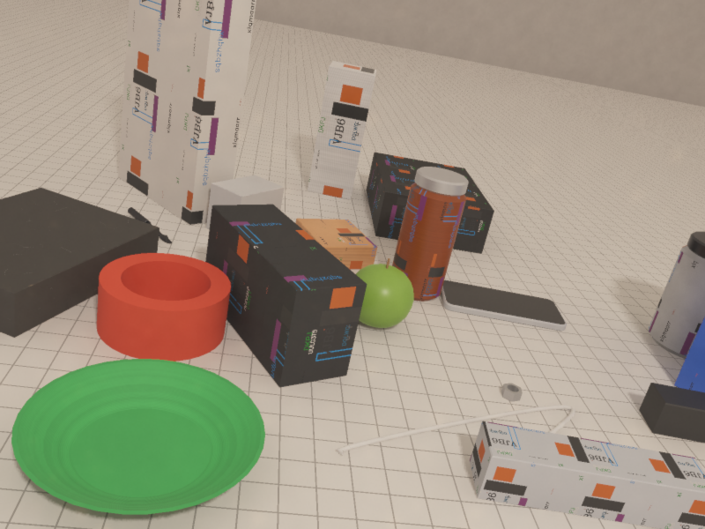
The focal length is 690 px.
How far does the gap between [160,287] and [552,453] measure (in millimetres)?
372

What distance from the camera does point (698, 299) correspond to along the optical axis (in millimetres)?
737

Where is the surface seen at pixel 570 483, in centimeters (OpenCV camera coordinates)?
(15.3, 15.3, 48.0)

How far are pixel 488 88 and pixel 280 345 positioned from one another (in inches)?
89.61

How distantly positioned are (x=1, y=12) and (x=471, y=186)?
1.715m

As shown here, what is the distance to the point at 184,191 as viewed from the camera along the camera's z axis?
0.836 meters

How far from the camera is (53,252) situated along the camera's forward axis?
0.614 meters

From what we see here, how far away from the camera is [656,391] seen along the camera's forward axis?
617 mm

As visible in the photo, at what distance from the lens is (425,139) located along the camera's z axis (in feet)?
5.114

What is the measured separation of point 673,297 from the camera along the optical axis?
76.1 cm

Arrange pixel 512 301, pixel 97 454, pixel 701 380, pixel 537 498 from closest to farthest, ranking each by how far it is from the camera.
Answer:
1. pixel 97 454
2. pixel 537 498
3. pixel 701 380
4. pixel 512 301

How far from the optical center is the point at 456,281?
84.1 centimetres

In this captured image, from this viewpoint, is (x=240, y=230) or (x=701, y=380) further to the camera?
(x=701, y=380)

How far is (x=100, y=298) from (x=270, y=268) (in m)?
0.146

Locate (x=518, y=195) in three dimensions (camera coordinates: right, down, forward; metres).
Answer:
(0.308, -0.128, 1.272)

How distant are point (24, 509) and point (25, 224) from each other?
0.334 m

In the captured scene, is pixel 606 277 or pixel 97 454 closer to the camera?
pixel 97 454

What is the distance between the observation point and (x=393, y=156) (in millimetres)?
1086

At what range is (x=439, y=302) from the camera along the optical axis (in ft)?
2.544

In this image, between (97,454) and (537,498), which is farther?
(537,498)

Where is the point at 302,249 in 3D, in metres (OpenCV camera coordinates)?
(-0.044, -0.014, 0.604)

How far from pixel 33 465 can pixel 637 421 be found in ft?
1.638

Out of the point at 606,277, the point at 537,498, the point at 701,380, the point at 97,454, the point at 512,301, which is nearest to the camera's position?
the point at 97,454
